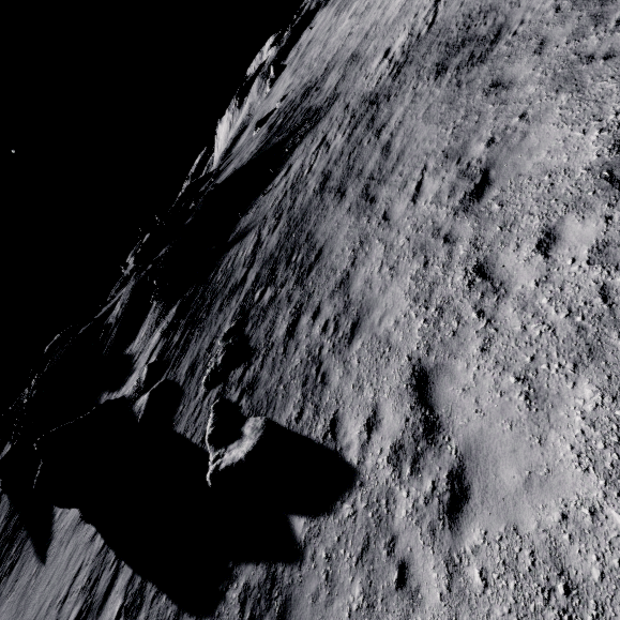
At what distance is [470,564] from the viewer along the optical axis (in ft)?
13.3

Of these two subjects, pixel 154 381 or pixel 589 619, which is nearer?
pixel 589 619

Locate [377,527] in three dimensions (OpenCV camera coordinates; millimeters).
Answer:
(1019, 3287, 5216)

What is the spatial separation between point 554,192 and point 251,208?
19.1m

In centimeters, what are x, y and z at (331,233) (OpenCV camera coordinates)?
(72, -259, 1161)

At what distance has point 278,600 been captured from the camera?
592 cm

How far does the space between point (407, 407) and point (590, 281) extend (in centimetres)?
319

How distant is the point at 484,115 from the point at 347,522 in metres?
9.30

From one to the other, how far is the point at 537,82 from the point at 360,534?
9516 mm

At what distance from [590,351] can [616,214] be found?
6.71 ft

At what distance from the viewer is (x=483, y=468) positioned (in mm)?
4435

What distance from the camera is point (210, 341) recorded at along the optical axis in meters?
15.2

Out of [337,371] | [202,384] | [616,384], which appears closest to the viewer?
[616,384]

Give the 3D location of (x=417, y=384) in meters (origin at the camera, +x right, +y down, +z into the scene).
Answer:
(1.84, 1.29, 5.91)

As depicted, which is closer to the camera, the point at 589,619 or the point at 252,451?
the point at 589,619

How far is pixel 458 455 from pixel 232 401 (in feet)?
24.8

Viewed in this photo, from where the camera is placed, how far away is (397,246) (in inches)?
328

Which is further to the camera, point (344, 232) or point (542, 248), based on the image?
point (344, 232)

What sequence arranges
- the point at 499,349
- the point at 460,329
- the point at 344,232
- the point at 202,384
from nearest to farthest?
the point at 499,349 → the point at 460,329 → the point at 344,232 → the point at 202,384

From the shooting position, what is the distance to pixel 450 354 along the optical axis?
223 inches

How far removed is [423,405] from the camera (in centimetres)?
561

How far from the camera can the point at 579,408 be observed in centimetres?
392

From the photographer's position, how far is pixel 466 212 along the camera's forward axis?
7018mm
